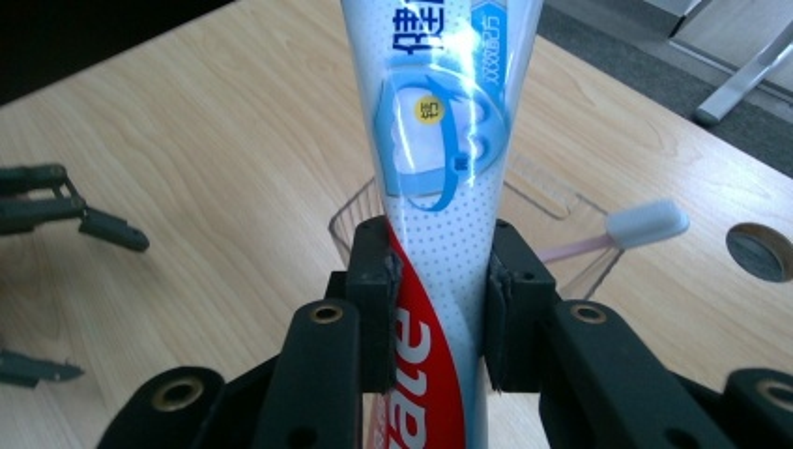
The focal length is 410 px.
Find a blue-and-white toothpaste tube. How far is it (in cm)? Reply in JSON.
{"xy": [442, 51], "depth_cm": 7.5}
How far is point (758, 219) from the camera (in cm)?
31.4
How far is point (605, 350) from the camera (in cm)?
6.0
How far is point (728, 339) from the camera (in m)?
0.268
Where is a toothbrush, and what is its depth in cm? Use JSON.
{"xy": [648, 223], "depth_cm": 16.0}
